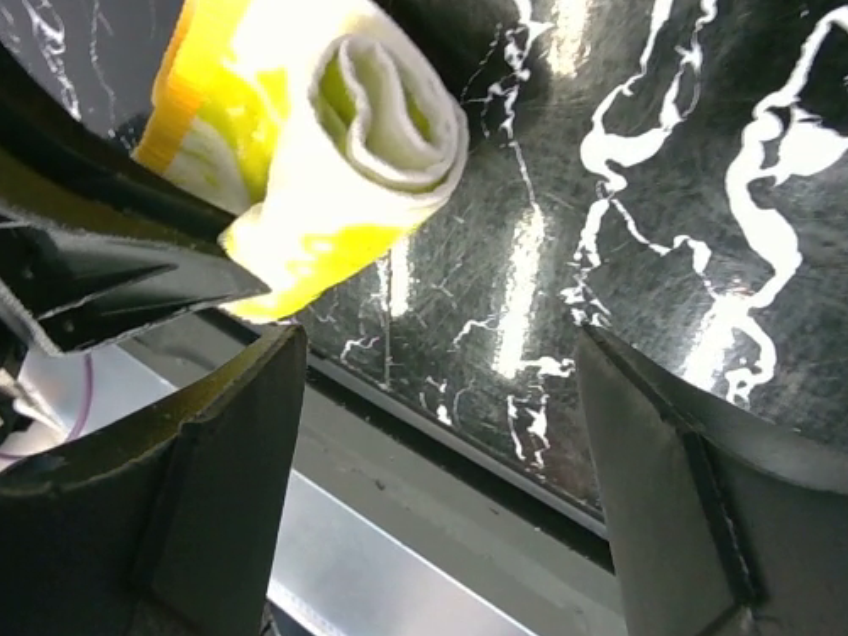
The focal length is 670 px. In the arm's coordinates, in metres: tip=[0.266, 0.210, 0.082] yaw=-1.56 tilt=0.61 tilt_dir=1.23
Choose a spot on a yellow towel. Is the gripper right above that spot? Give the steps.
Yellow towel: pixel (302, 115)
Going straight down, the gripper lands at: (577, 184)
Gap right in the image ≈ -0.058 m
Gap up in the image ≈ 0.029 m
Image right, in the arm's axes = (cos(yaw), sin(yaw)) = (cos(-1.56), sin(-1.56)) = (0.011, -1.000)
Image up, in the arm's axes = (-sin(yaw), cos(yaw)) = (1.000, 0.011)
Move = gap right × image right + gap up × image up = -0.058 × (0.011, -1.000) + 0.029 × (1.000, 0.011) = (0.028, 0.058) m
New position = tip + move = (0.266, 0.210) + (0.028, 0.058) = (0.294, 0.268) m
Length of the move = √(0.028² + 0.058²) = 0.064 m
Lined up (within 0.02 m)? 0.064 ≥ 0.02, so no
